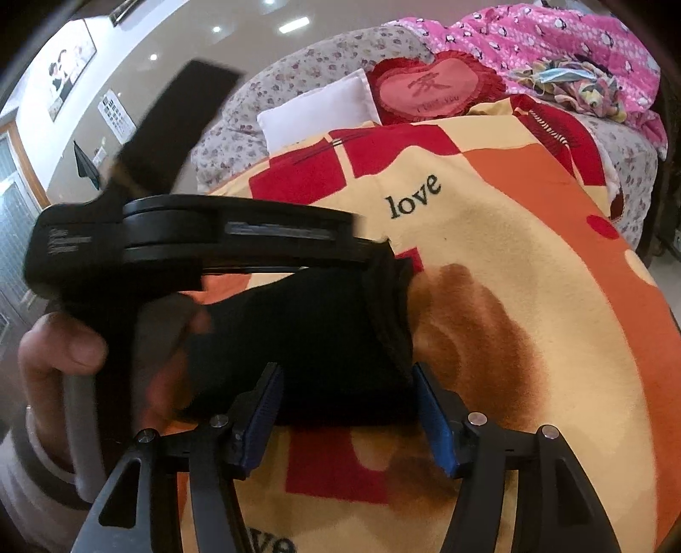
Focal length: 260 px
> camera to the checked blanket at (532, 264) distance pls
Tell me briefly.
Estimated at 117 mm.
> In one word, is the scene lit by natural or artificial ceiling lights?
Artificial
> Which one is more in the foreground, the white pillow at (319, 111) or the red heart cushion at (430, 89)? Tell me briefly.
It looks like the red heart cushion is nearer.
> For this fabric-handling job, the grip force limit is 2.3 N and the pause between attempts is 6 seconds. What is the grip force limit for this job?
The grip force limit is 2.3 N.
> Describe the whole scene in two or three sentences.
A hand holds a black gripping device in front of a colourful blanket, with a piece of black fabric near the gripper. Behind it is floral-covered furniture with cushions and a pink blanket. Pictures or papers hang on the wall, and lights shine from the ceiling.
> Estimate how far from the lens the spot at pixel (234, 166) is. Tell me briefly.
Maybe 866 mm.
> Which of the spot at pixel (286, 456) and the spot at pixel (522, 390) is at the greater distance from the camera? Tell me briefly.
The spot at pixel (286, 456), it's more distant.
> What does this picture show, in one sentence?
It shows a hand-held black gripper and dark fabric over a brightly coloured blanket in an indoor room.
